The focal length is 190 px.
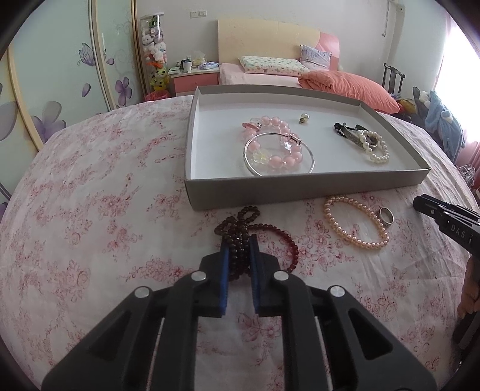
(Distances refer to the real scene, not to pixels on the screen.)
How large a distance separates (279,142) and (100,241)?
8.04 inches

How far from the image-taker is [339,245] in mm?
129

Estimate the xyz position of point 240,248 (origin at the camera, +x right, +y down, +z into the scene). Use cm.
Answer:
(0.1, 3.3, 11.4)

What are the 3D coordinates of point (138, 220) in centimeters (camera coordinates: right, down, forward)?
(-8.4, 2.0, 13.7)

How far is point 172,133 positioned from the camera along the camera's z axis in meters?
0.219

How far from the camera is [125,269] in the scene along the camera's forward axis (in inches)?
4.32

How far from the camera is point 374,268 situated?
0.114 m

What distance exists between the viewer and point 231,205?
0.472 feet

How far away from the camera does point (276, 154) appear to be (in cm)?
18.3

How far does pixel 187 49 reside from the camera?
1471 mm

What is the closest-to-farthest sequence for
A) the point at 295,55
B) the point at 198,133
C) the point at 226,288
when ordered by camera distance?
the point at 226,288 < the point at 198,133 < the point at 295,55

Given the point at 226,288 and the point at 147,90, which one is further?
the point at 147,90

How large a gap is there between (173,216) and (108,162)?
12.9cm

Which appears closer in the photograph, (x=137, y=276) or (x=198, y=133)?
(x=137, y=276)

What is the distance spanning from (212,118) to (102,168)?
16.0cm

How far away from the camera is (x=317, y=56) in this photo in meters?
1.505

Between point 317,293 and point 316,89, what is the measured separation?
55.71 inches

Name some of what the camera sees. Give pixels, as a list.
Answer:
- dark bead strand (240, 245)
